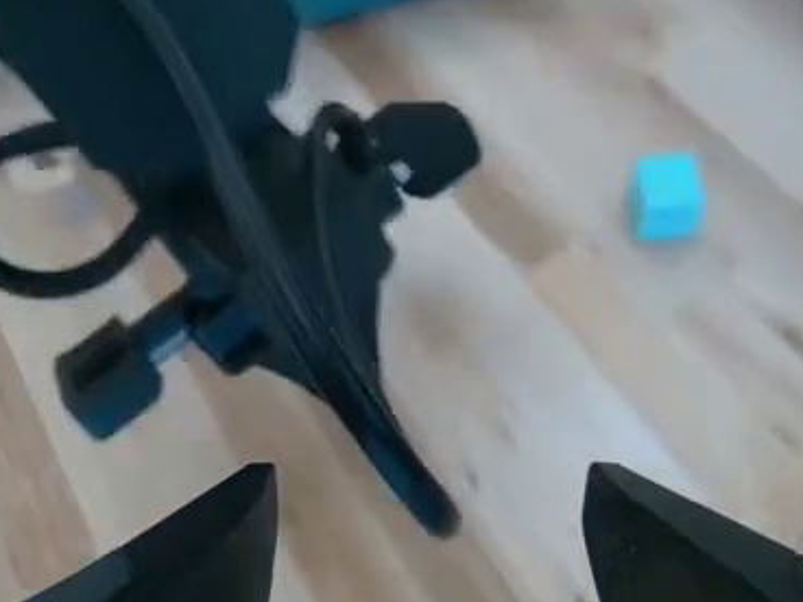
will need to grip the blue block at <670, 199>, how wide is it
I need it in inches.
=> Roughly 1.2 inches
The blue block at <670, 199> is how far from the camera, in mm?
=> Roughly 337 millimetres
